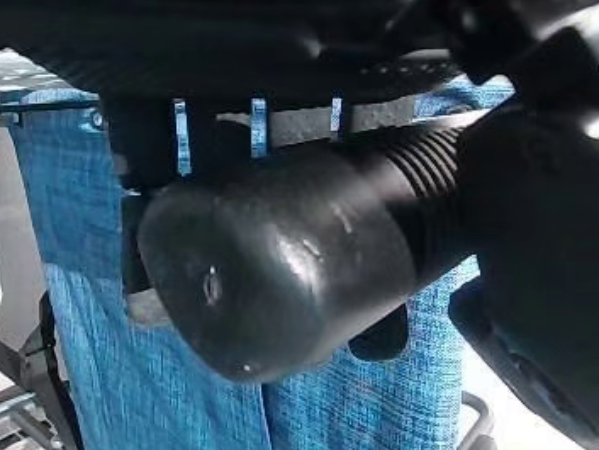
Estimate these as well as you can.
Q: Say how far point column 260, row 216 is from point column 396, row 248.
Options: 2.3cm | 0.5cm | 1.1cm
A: 2.3cm
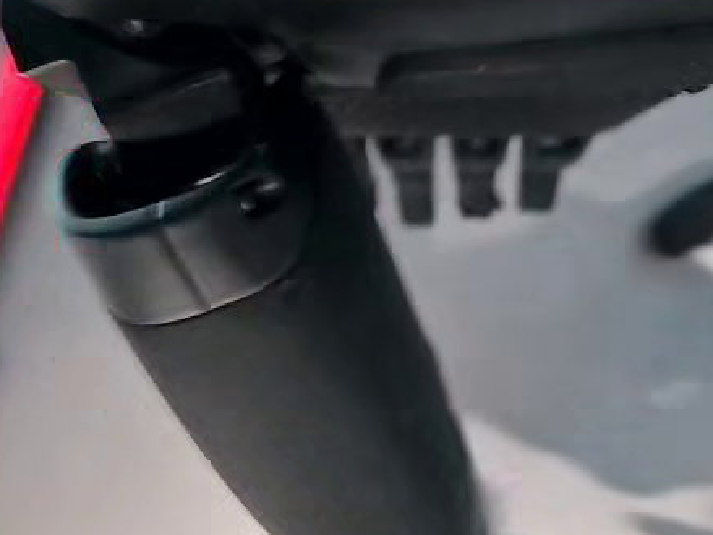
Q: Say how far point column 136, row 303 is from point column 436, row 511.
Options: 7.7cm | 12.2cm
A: 12.2cm
